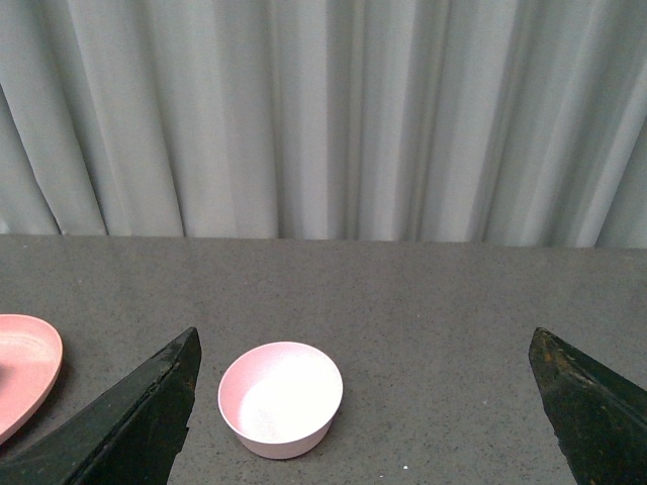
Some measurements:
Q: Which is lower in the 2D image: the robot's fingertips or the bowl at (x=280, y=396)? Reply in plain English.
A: The bowl at (x=280, y=396) is lower in the 2D image.
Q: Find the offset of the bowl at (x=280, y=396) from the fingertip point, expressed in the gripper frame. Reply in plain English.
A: The move that takes the tool tip to the bowl, in its own frame, is 6 cm left, 29 cm down and 22 cm forward.
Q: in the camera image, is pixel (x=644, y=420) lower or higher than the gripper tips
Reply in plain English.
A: In the camera image, pixel (x=644, y=420) appears lower than the gripper tips.
